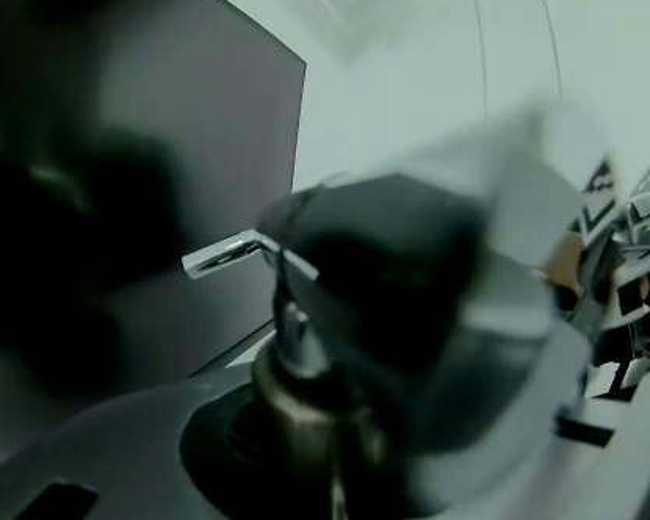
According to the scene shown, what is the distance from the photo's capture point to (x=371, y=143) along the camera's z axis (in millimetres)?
865

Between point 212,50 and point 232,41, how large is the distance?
2.6 cm

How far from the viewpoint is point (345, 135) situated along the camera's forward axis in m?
0.88

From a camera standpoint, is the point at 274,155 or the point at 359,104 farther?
the point at 359,104

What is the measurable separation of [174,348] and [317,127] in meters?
0.71

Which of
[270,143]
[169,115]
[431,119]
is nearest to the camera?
[169,115]

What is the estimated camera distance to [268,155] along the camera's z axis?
231mm

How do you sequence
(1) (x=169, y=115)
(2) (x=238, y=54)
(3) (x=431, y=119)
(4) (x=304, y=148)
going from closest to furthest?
(1) (x=169, y=115) → (2) (x=238, y=54) → (4) (x=304, y=148) → (3) (x=431, y=119)

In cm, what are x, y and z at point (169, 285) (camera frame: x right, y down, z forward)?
(-12.1, 2.2, 16.5)

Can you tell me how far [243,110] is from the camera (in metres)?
0.18

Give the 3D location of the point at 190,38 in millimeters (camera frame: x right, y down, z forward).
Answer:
(-96, -155, 113)

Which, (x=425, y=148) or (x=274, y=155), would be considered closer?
(x=274, y=155)

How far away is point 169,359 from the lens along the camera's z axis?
0.18m

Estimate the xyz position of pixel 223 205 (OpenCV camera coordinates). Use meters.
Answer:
(-0.090, -0.047, 0.196)

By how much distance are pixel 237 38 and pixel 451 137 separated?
0.86 m

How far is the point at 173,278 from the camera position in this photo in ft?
0.55

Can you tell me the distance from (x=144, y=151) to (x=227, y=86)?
0.09m

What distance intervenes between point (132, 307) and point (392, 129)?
3.156 feet

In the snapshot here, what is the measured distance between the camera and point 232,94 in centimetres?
16.6

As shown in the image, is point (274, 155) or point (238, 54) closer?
point (238, 54)

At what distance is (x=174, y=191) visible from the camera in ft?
0.49

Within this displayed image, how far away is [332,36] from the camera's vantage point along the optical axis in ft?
2.08

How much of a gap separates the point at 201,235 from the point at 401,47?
1.06 metres
